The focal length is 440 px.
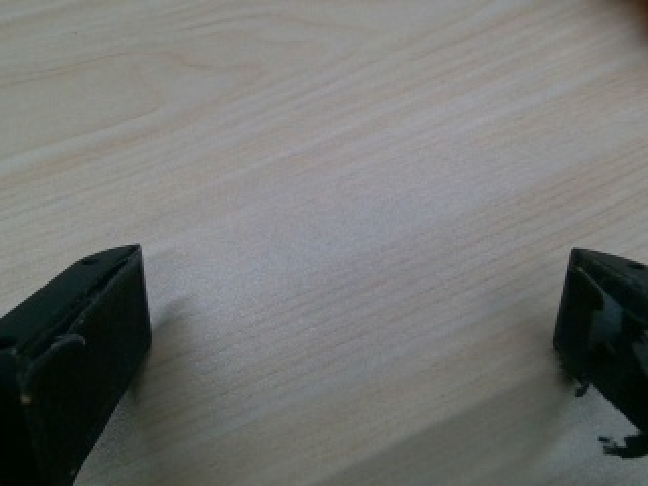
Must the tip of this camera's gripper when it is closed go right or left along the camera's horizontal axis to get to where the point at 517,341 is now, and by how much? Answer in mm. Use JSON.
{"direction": "right", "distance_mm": 36}

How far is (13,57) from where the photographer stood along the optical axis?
0.135 m

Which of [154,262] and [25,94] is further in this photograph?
[25,94]

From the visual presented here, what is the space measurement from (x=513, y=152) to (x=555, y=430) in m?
0.070

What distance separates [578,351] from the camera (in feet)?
0.268

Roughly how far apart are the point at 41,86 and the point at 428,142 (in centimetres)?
11.6

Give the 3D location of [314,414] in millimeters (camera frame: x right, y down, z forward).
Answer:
(-2, 35, 90)

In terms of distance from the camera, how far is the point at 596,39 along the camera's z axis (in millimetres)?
142

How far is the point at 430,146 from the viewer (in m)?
0.122

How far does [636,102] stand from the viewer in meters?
0.130

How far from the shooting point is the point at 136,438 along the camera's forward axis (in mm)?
88

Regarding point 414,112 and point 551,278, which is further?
point 414,112

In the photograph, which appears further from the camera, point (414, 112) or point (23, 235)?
point (414, 112)

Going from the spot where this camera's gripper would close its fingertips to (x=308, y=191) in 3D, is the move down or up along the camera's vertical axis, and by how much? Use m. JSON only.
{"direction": "up", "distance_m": 0.021}

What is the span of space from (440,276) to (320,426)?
0.043 m

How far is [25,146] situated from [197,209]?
0.180 ft

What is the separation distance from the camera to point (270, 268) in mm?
104

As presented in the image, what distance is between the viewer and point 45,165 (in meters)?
0.117

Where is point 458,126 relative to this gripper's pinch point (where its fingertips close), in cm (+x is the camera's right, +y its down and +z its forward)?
(3.1, -4.0, 1.1)

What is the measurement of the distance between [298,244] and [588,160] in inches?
3.22

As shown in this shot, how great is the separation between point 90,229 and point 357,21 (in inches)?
4.11

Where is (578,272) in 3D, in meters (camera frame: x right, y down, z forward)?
(0.046, 0.005, 0.080)

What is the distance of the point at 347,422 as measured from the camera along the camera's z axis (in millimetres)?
90

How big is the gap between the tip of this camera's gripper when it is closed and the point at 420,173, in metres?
0.033

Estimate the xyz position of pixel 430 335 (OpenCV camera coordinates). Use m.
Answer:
(0.024, 0.020, 0.098)
